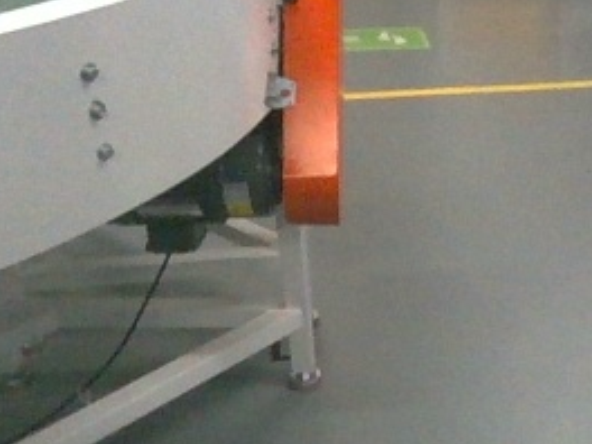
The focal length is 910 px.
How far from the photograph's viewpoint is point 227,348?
5.142 feet

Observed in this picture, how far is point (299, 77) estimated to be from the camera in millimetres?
1347

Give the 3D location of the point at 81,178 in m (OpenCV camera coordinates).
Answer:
(-0.222, -0.045, 1.011)

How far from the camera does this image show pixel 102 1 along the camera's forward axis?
3.272 ft

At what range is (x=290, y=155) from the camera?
1.34m

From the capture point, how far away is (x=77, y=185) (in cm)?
100.8

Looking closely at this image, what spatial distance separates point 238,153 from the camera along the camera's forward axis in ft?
4.43

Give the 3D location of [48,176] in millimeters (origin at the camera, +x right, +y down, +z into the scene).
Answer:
(-249, -46, 982)

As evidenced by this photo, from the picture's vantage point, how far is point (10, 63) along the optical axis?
0.93m

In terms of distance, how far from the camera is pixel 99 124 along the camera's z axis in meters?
1.01

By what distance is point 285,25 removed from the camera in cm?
134.7

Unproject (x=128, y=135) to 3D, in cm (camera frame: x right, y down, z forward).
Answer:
(-18.0, -9.4, 104.5)
